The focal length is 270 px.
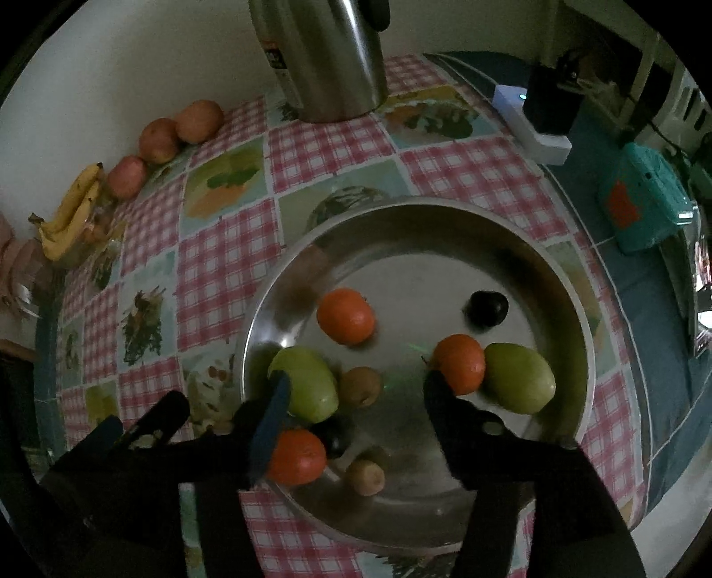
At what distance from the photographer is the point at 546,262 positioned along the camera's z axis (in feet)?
0.480

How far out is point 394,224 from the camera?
0.185 meters

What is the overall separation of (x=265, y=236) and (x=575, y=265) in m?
0.270

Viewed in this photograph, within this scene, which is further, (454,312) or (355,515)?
(454,312)

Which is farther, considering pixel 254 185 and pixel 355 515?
pixel 254 185

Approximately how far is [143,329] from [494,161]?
0.399m

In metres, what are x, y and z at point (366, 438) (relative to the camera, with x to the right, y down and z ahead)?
(0.008, 0.089, 0.168)

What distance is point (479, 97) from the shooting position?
0.239 meters

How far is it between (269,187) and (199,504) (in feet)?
0.870

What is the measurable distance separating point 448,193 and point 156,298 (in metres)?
0.307

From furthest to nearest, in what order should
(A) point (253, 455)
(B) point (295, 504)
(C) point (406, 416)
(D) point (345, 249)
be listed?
1. (D) point (345, 249)
2. (C) point (406, 416)
3. (B) point (295, 504)
4. (A) point (253, 455)

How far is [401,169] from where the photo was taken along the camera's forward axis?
223 mm

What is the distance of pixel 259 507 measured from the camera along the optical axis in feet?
0.538

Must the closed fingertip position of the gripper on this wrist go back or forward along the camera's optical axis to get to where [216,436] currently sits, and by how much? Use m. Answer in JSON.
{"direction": "back", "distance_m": 0.061}

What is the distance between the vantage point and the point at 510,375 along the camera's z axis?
0.135m

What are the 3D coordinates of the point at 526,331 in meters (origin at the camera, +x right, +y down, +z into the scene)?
(0.121, 0.018, 0.164)

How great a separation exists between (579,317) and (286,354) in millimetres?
190

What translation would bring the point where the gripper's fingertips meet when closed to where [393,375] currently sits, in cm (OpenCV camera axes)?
(2.5, 1.0, 4.8)

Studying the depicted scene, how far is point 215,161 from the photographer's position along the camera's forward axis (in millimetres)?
282

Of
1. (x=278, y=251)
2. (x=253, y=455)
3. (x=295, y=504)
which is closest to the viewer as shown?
(x=253, y=455)

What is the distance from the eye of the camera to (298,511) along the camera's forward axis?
131mm

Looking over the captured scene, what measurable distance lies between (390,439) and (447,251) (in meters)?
0.137

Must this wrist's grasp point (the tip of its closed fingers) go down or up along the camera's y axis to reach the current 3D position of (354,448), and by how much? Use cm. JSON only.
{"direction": "down", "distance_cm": 6.0}

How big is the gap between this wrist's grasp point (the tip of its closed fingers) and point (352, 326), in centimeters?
4.1

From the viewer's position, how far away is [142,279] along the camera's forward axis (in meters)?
0.253

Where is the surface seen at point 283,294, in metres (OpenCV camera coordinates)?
(-0.049, -0.008, 0.183)

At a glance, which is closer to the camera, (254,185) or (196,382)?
(196,382)
